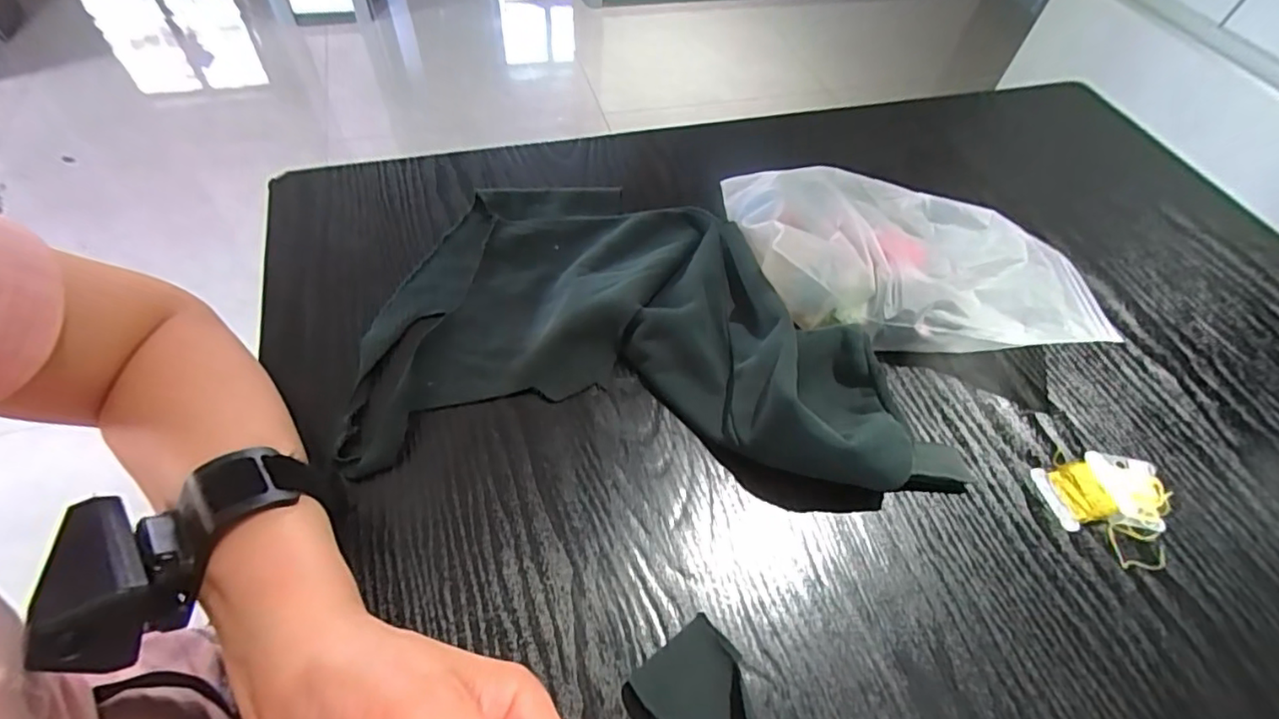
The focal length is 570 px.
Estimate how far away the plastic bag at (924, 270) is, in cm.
39.5
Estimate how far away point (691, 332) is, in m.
0.335
